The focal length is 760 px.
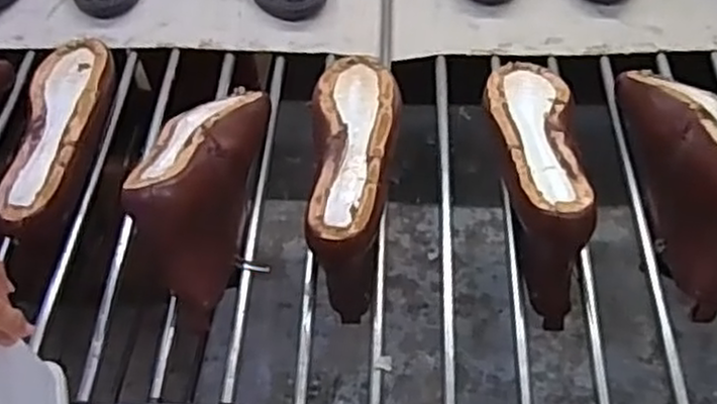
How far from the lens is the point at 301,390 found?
59.1 cm

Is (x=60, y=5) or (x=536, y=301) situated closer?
(x=536, y=301)

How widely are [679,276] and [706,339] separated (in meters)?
0.177

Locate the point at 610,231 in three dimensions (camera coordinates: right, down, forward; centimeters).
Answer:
(28.7, 3.4, 86.0)

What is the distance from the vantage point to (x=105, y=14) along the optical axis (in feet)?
2.981

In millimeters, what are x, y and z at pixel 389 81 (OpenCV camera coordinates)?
(29, -114, 713)

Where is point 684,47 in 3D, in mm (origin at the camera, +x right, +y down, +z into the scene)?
(344, -163, 799)

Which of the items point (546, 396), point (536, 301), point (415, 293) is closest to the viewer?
point (536, 301)

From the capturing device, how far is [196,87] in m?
0.822

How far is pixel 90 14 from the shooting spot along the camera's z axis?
91.1 cm

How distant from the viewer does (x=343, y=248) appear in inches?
25.26

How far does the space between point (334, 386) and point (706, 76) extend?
49.4cm

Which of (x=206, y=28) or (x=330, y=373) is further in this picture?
(x=206, y=28)

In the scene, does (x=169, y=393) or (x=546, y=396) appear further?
(x=546, y=396)

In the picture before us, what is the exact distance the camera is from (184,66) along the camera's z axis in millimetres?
840

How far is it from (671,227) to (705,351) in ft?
0.632

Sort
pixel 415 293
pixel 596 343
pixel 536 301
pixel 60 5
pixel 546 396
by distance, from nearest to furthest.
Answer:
pixel 596 343 < pixel 536 301 < pixel 546 396 < pixel 415 293 < pixel 60 5

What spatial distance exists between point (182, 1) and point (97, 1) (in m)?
0.102

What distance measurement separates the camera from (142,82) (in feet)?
2.725

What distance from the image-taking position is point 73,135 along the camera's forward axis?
704mm

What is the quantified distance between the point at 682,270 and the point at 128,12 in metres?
0.672

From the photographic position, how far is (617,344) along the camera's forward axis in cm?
78.2

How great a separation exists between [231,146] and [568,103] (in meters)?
0.307
